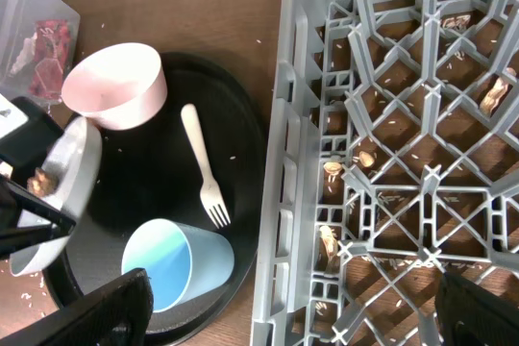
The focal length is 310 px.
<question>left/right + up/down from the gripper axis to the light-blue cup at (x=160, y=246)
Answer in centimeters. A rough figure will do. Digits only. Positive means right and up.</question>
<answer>(-12, -11)</answer>
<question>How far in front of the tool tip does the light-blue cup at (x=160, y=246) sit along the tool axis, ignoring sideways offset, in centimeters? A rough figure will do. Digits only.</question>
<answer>16</answer>
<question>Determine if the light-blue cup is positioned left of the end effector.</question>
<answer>yes</answer>
